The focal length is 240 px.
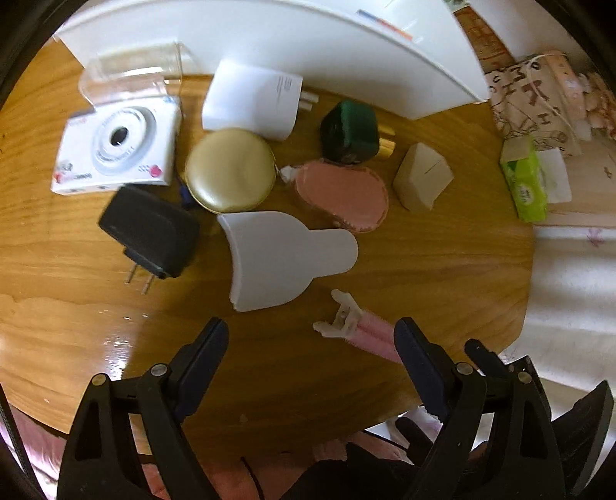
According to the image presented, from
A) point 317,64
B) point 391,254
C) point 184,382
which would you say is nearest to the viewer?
point 184,382

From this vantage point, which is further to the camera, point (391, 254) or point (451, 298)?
point (451, 298)

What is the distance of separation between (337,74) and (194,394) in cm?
19.5

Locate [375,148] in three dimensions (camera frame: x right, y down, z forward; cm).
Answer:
(4.2, -6.8, 13.3)

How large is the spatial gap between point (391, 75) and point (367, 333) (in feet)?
0.591

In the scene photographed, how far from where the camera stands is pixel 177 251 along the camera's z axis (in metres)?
0.109

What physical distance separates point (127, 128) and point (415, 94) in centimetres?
19.7

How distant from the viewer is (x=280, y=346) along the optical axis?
0.156 m

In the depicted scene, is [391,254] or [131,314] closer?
[131,314]

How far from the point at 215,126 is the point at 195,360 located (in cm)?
12.6

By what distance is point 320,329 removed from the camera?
148mm

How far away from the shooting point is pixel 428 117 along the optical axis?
0.650 ft

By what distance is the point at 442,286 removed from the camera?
214 mm

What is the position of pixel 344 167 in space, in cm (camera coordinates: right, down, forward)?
(2.4, -5.9, 14.7)

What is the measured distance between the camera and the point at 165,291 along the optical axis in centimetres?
12.6

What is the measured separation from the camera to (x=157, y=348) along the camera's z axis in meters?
0.124

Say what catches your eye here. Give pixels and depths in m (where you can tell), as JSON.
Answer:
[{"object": "clear plastic box", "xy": [130, 73]}, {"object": "beige block", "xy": [422, 179], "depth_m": 0.163}, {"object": "pink oval case", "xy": [343, 196], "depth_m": 0.148}, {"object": "white bin", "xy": [347, 50]}, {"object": "black plug adapter", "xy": [149, 231], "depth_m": 0.101}, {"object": "gold round case", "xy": [228, 169], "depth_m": 0.121}]

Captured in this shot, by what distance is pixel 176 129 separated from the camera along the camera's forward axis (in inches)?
4.35
